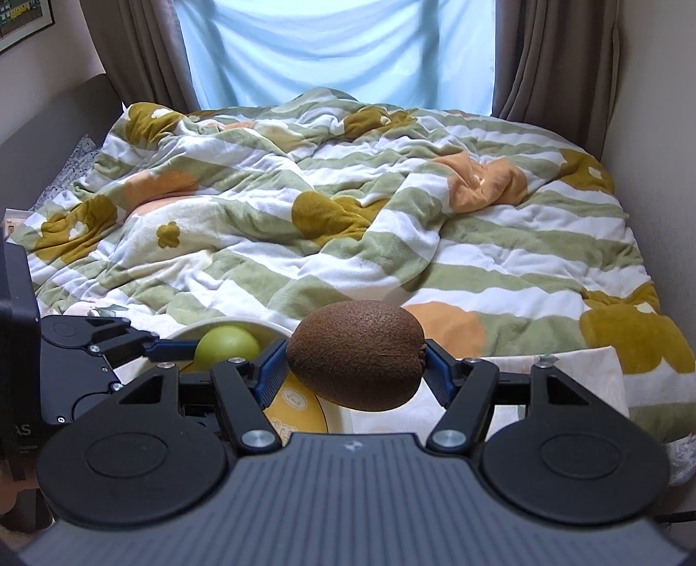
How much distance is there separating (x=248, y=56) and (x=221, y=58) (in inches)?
5.32

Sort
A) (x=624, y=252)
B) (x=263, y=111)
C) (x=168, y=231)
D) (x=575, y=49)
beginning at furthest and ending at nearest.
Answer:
(x=263, y=111)
(x=575, y=49)
(x=168, y=231)
(x=624, y=252)

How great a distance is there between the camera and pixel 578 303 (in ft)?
1.30

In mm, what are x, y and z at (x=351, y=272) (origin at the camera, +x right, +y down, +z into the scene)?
(-1, 7, 458)

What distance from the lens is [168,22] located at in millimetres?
839

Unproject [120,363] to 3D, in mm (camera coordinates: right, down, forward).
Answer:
(-151, 62, 165)

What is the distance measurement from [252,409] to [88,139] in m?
1.54

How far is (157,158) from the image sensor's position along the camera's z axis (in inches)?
29.57

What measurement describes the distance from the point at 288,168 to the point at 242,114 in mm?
546

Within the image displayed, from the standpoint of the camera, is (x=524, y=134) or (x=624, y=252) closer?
(x=624, y=252)

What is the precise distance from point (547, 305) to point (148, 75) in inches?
61.58

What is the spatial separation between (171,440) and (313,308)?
396 millimetres

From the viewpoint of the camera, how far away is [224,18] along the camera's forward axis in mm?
974

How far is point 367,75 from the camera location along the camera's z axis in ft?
3.65

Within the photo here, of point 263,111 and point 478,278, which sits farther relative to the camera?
point 263,111

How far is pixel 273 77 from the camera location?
1.17 m

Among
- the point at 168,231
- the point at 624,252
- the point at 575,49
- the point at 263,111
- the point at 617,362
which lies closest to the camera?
the point at 617,362

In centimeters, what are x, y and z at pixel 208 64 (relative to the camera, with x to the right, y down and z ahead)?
(-64.4, -91.2, 114.0)

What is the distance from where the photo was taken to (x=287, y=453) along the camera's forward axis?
0.05 m

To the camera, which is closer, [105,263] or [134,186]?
[105,263]

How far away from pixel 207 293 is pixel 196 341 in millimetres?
330

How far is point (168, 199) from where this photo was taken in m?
0.71

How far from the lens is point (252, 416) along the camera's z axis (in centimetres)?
6.5
